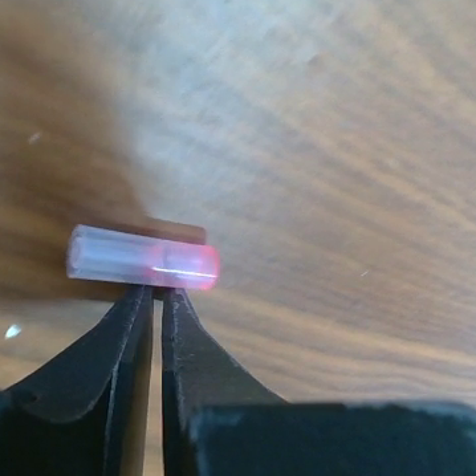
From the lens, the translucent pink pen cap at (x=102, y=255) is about 131 millimeters away.
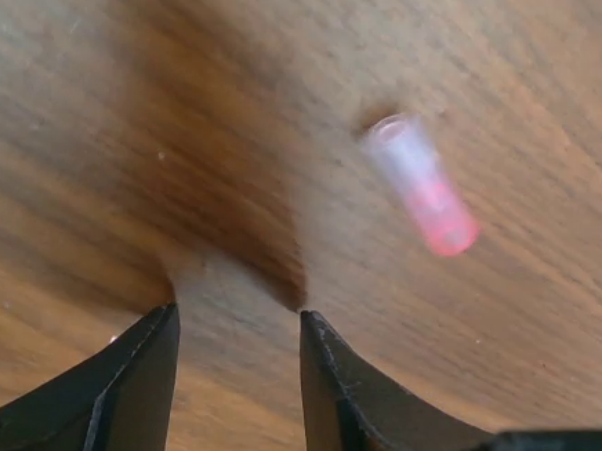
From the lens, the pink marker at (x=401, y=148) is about 133 millimeters away.
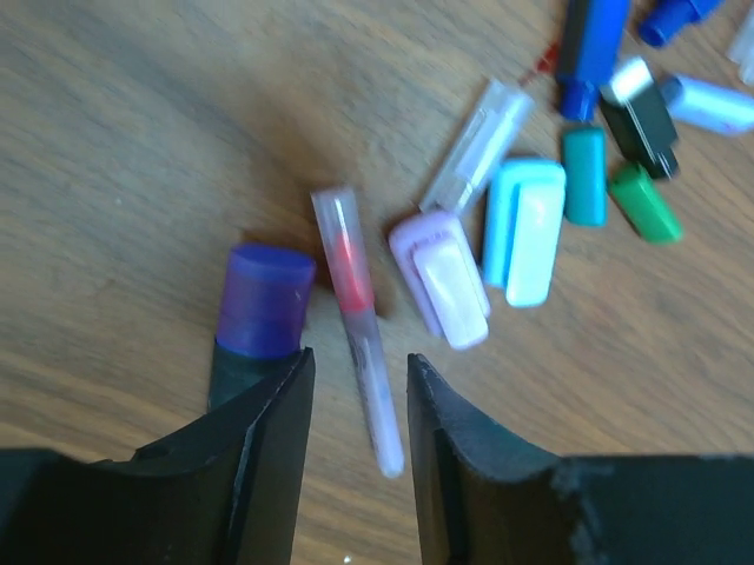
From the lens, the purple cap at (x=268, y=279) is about 135 millimeters away.
